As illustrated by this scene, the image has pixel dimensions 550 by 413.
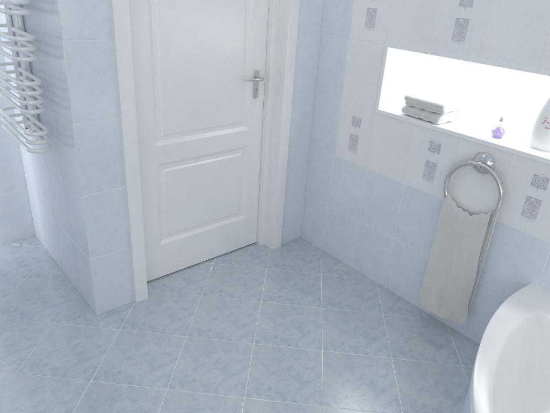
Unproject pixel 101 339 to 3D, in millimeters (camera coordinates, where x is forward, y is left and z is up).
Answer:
(2275, 830, -635)

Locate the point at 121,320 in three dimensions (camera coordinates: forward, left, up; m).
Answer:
(2.41, 0.78, -0.57)

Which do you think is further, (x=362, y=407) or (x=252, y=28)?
(x=252, y=28)

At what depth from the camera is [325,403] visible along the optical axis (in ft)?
6.62

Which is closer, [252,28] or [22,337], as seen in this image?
[22,337]

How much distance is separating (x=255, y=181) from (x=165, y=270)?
30.1 inches

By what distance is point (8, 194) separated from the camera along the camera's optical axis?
290cm

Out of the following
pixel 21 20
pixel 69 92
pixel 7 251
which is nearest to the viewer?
pixel 69 92

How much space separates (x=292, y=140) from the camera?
2.89 m

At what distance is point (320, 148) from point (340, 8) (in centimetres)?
81

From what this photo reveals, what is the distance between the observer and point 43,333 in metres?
2.29

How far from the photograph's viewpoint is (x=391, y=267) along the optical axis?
274cm

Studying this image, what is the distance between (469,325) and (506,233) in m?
0.56

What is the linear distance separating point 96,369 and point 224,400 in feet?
1.95

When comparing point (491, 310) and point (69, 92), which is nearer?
point (69, 92)

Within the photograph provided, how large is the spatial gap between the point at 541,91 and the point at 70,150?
6.87ft

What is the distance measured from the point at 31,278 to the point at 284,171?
1572mm

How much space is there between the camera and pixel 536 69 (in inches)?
74.9

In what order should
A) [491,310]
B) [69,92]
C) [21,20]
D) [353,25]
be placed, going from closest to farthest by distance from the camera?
[69,92] → [21,20] → [491,310] → [353,25]

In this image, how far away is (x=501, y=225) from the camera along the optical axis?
2.17 metres

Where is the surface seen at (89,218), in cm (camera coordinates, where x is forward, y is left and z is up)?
(220, 86, -6)

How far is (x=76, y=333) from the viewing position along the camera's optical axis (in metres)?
2.31

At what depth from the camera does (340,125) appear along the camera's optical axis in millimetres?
2772
